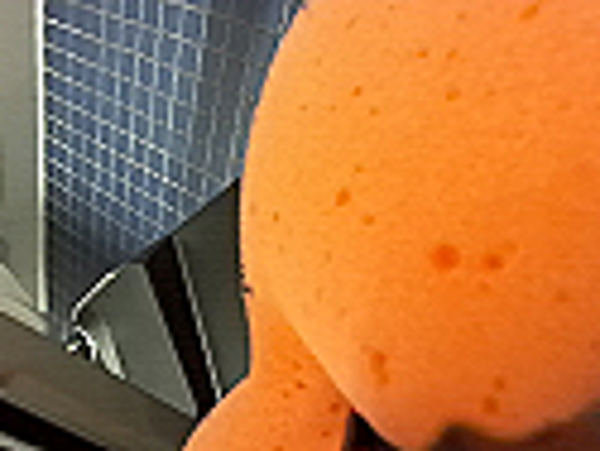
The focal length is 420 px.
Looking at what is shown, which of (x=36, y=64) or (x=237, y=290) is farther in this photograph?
(x=36, y=64)

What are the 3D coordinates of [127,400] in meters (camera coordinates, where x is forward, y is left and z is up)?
(0.253, 0.102, -0.104)

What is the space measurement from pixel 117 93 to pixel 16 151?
363 mm

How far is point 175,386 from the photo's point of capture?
1.548 feet

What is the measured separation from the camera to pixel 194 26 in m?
0.706

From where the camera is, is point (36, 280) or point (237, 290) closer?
point (237, 290)

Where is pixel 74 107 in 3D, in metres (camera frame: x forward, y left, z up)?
(0.953, 0.495, 0.259)

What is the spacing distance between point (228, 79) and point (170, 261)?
1.134 ft

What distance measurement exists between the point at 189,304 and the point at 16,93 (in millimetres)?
805

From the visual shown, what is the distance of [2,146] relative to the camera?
1001mm

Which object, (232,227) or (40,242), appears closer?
(232,227)

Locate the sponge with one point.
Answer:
(496,203)

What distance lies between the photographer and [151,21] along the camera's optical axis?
0.760 meters

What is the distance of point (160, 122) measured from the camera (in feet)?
2.651

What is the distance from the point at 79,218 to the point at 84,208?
37mm

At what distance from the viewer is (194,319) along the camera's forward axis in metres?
0.487

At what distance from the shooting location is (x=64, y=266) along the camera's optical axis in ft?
3.760

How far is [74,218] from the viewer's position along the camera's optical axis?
105.9 centimetres
